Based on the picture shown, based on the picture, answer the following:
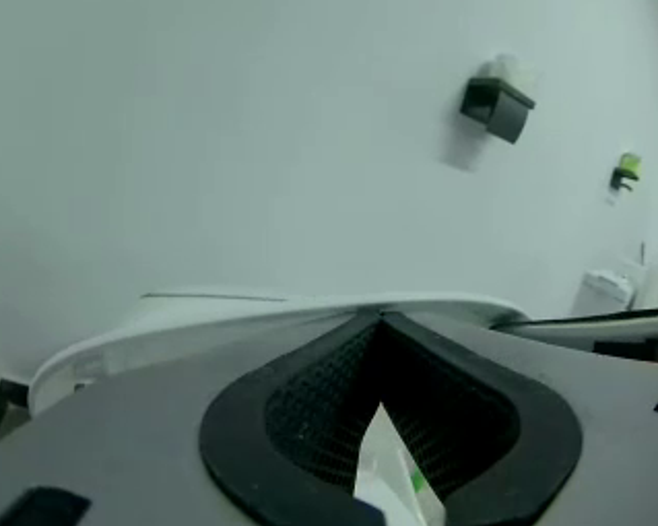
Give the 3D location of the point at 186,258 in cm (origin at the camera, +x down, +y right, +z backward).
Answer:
(0.1, -29.2, -64.1)

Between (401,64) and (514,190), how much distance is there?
23.06 inches

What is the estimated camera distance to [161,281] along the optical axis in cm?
64.8

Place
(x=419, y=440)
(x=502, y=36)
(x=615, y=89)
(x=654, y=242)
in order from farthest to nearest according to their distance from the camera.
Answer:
(x=654, y=242) > (x=615, y=89) > (x=502, y=36) > (x=419, y=440)

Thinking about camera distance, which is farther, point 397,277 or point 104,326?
point 397,277

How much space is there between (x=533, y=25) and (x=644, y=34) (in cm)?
112.7

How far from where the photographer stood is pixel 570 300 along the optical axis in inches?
55.67

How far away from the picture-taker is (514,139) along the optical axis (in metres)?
0.671

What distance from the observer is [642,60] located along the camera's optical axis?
0.893m

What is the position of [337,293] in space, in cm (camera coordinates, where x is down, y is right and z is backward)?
(7.8, 2.0, -81.3)

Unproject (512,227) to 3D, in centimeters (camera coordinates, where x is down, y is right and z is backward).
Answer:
(-9.1, 62.1, -95.8)

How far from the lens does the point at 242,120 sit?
543 millimetres

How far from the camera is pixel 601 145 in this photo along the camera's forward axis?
99.4cm

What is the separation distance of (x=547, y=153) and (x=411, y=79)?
64.1cm

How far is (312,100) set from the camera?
0.563 metres

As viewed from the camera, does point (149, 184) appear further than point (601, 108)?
No

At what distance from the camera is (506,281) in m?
1.077

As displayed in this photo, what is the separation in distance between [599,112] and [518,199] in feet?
2.037

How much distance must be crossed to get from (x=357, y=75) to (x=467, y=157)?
1.291 ft

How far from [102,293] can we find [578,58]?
1586 mm

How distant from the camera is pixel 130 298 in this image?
642 mm

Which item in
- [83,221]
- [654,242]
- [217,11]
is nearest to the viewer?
[217,11]

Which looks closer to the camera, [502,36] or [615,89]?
[502,36]
